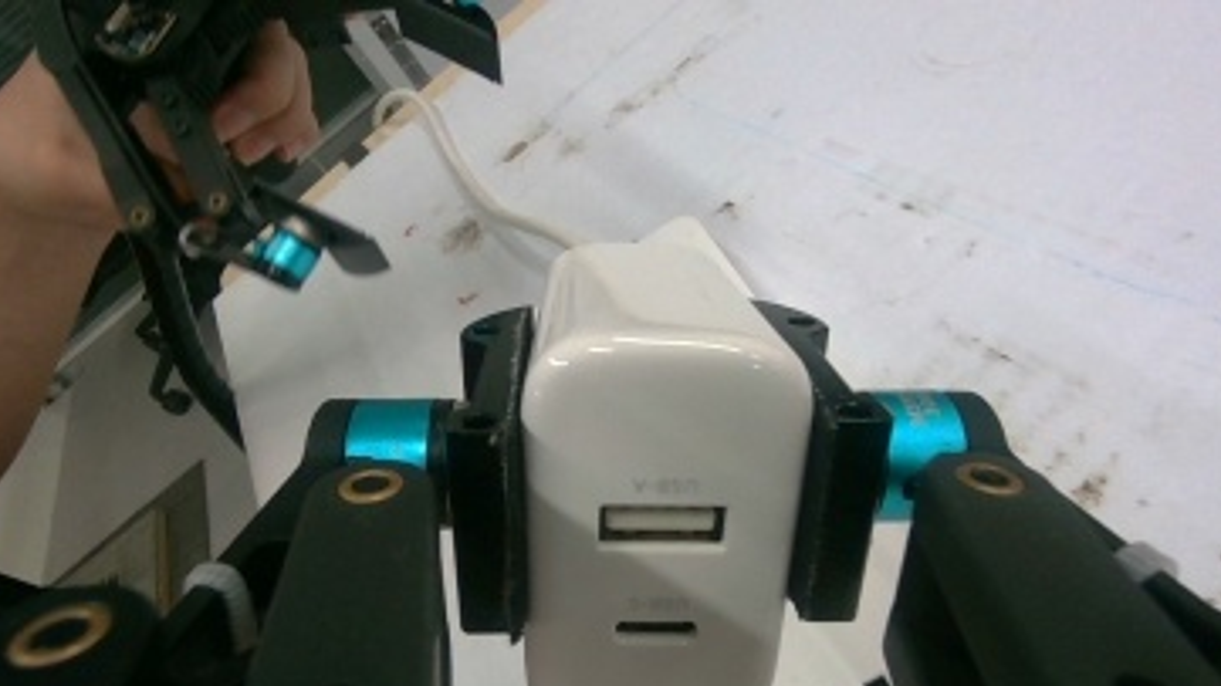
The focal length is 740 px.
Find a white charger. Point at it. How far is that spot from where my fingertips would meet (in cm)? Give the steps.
Where the fingertips would meet: pixel (635, 447), depth ≈ 11.2 cm
White charger: pixel (664, 413), depth ≈ 8.1 cm
Ahead = object depth - fingertip depth = 8.1 - 11.2 = -3.1 cm
Right of the fingertips ≈ 0.1 cm
Down from the fingertips ≈ -0.6 cm
Total distance = √(ahead² + right² + down²) = √((-3.1)² + 0.1² + (-0.6)²) = 3.2 cm
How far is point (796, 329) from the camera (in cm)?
10.9
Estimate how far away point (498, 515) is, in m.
0.084
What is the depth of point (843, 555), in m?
0.087
